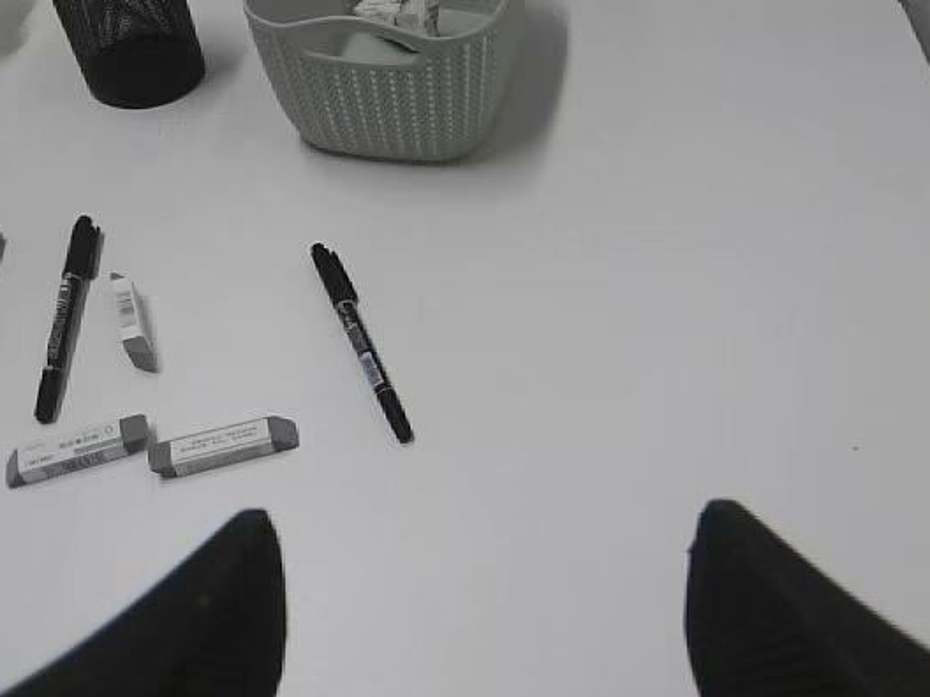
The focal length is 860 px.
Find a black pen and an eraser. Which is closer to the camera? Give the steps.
Black pen: pixel (339, 286), depth ≈ 45.6 cm
Eraser: pixel (221, 447), depth ≈ 39.3 cm
Compare the depths: 39.3 < 45.6
Answer: eraser
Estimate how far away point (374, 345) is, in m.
0.442
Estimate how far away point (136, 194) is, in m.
0.514
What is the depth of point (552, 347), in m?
0.440
